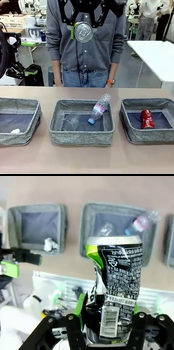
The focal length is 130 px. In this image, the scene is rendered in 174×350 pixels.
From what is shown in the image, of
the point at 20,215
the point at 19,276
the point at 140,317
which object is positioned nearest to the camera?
the point at 140,317

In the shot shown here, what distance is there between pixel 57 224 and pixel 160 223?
45.4 centimetres

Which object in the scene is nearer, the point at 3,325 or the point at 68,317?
the point at 68,317

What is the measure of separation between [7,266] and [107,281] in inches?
6.76

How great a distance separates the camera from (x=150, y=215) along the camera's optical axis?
1.247 ft

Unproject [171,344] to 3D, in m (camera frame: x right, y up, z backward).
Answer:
(0.059, -0.058, -0.068)

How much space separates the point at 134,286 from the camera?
0.332 ft

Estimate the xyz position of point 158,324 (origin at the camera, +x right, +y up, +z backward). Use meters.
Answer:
(0.055, -0.048, -0.086)

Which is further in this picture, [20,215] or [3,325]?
[20,215]

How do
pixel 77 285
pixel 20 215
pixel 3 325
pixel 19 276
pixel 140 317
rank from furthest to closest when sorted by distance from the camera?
pixel 19 276
pixel 77 285
pixel 20 215
pixel 3 325
pixel 140 317

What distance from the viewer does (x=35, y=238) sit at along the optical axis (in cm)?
62.4

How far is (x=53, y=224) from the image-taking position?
22.98 inches

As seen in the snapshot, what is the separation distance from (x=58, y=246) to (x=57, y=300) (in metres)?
0.430

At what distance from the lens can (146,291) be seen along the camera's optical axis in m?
0.734

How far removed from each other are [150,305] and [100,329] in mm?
782

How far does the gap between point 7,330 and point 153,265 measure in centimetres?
70.4

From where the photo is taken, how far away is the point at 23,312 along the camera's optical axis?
550mm

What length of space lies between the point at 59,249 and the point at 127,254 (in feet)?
1.568

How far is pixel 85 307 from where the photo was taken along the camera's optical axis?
0.390 ft

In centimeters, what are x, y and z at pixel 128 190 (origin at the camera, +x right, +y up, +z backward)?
(16.5, 30.2, -47.4)

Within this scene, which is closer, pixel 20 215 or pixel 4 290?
pixel 20 215

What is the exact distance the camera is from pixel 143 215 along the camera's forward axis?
408 mm

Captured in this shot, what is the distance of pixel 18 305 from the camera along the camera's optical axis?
206.5cm
